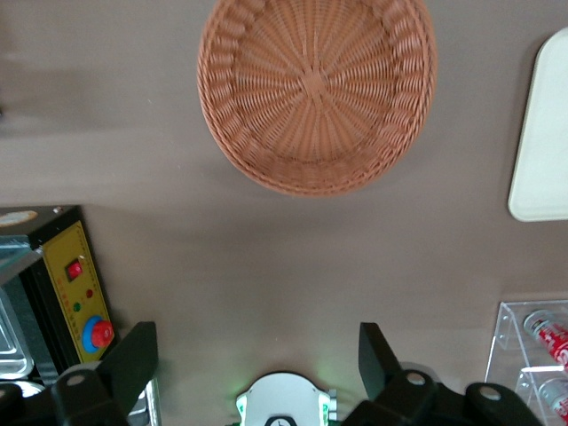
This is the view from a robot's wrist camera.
- What's the z-distance of the spot at pixel column 201, row 333 from the camera? Roughly is fine. Reply in plain English.
- The camera's distance to the spot at pixel column 201, row 333 comes out to 0.64 m.
- What is the depth value of the spot at pixel column 166, row 400? Roughly is fine. Reply in plain English.
- The depth at the spot at pixel column 166, row 400 is 0.71 m.
- How far is the spot at pixel column 524, row 118 from where the picture was taken? Roughly is fine. Reply in plain English.
- The range from the camera to the spot at pixel column 524, row 118 is 0.49 m.
